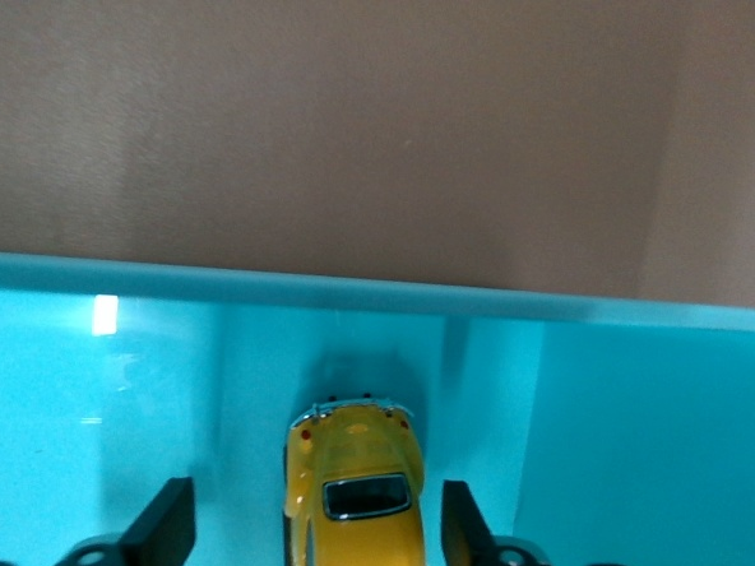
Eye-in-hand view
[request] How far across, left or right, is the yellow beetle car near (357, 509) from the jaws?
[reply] right: 12 mm
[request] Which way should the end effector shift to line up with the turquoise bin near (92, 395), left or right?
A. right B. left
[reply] B
